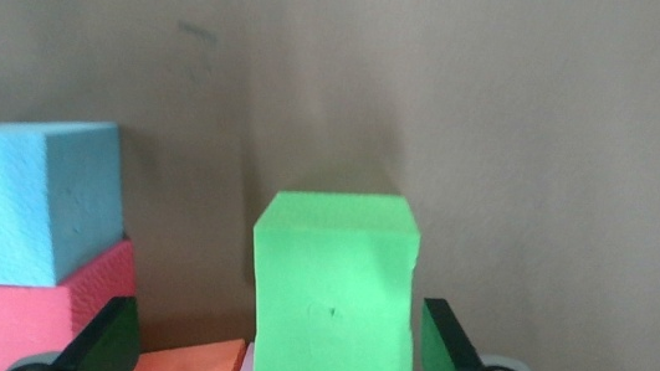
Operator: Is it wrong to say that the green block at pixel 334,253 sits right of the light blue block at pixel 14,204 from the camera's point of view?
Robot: no
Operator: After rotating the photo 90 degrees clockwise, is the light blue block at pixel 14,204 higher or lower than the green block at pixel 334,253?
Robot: higher
